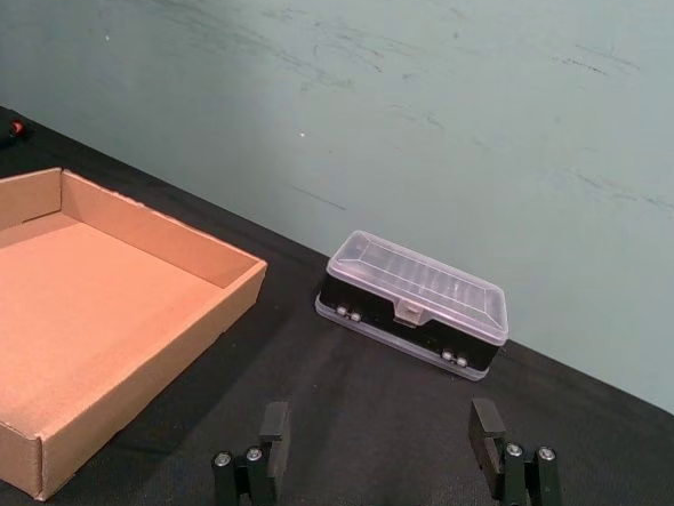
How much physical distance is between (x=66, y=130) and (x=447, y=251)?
2.567ft

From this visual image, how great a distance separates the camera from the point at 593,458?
336 mm

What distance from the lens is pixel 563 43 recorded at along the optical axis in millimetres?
562

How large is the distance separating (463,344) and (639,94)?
0.43 metres

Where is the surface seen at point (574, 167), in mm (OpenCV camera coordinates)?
(323, -117, 604)

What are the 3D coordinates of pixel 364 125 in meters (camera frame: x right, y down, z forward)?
(0.043, -0.195, 0.688)

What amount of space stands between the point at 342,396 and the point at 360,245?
0.15 m

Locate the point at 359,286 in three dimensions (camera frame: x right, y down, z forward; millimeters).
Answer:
(18, 27, 360)

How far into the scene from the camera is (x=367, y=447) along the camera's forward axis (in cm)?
27.9

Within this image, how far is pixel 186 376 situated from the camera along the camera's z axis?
0.28m

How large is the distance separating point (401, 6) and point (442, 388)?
1.700ft

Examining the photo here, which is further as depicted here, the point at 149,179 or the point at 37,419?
the point at 149,179

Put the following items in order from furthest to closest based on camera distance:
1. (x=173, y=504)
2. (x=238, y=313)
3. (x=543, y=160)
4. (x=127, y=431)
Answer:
(x=543, y=160), (x=238, y=313), (x=127, y=431), (x=173, y=504)

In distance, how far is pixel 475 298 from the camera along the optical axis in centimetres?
39.3

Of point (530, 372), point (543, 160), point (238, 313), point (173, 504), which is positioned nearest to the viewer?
point (173, 504)

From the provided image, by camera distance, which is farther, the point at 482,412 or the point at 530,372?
the point at 530,372

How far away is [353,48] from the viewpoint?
2.154ft

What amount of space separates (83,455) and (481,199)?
23.16 inches

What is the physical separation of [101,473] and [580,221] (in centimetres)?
63.1

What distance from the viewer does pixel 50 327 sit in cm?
28.1

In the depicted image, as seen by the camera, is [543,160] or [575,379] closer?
[575,379]

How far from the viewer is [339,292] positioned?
0.37 metres

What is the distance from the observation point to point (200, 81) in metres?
0.76
